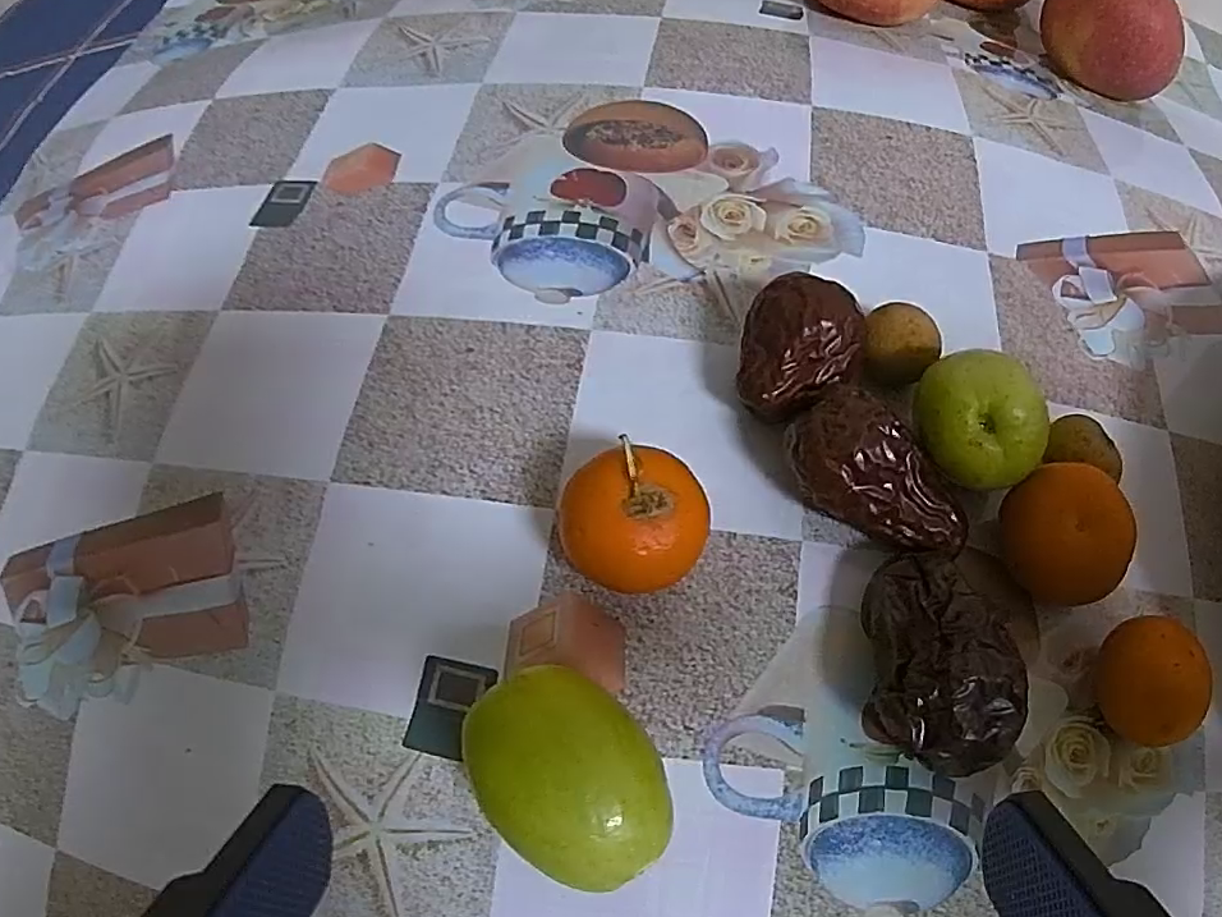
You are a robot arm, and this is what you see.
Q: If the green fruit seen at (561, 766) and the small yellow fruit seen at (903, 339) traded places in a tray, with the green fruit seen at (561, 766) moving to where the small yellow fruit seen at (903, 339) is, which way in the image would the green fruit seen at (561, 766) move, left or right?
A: right
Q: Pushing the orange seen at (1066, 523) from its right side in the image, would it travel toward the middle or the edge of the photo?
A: the middle
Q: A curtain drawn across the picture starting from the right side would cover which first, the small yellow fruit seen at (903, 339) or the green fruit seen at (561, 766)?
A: the small yellow fruit
